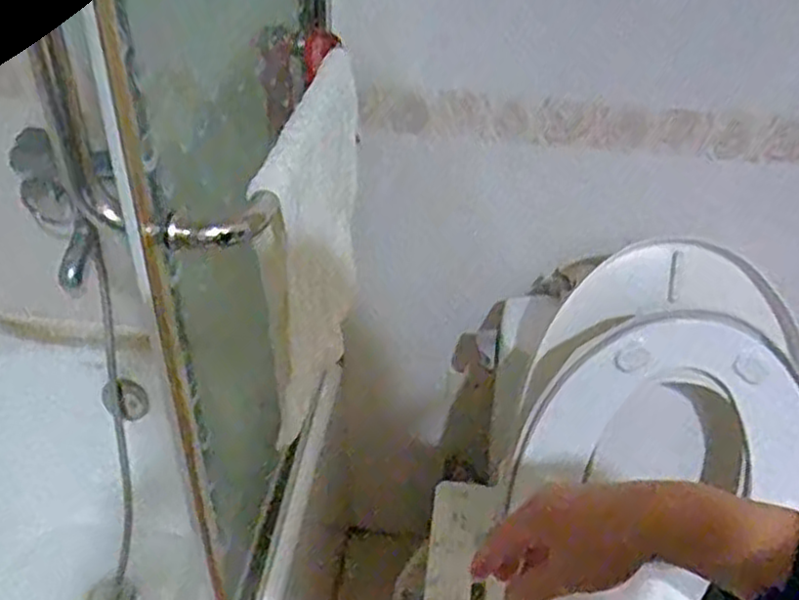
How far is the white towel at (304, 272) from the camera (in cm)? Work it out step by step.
Endpoints: (342, 47), (278, 448)
True span ≈ 43.8 cm
Span in pixels = √((342 − 278)² + (448 − 47)²) = 406 px
Focal length ≈ 750 px
Depth = focal length × true span / span in pixels = 750 × 43.8 / 406 = 80.9 cm
